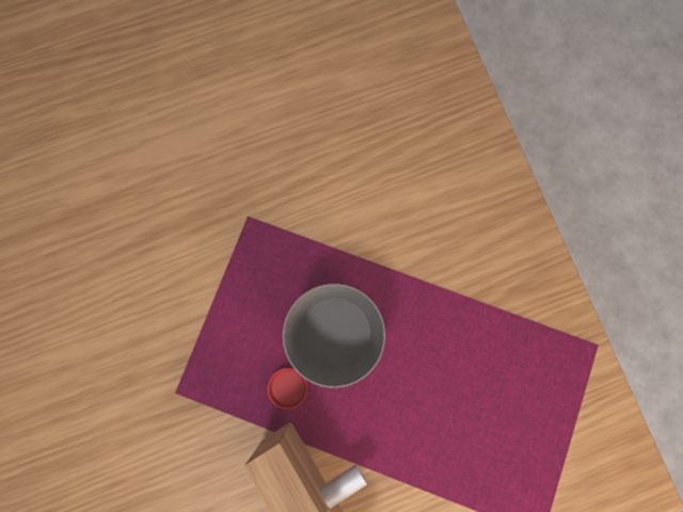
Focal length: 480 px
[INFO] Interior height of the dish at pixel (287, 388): 10 mm
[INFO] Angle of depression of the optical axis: 82°
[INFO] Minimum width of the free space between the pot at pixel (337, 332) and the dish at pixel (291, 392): 18 mm
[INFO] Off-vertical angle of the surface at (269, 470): 90°
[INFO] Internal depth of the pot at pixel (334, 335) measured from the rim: 92 mm
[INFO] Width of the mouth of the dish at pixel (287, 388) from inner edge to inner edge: 53 mm
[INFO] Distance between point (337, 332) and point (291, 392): 106 mm
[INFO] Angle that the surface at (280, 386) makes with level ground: 0°
